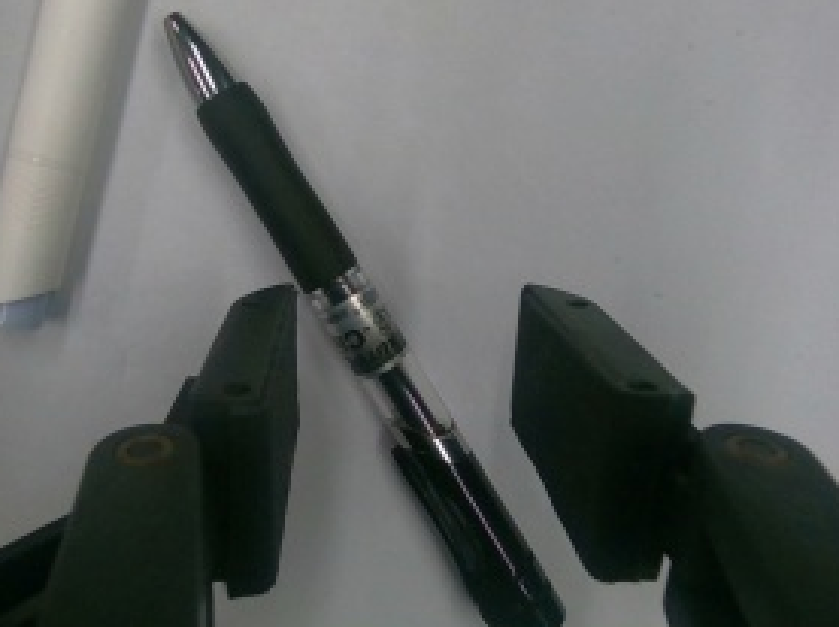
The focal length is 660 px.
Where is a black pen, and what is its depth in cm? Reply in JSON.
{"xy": [507, 583], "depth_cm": 13.4}
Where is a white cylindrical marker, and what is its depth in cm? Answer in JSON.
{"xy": [74, 59], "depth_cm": 11.2}
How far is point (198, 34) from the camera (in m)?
0.118
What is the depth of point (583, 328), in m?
0.086
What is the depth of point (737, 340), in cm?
14.9
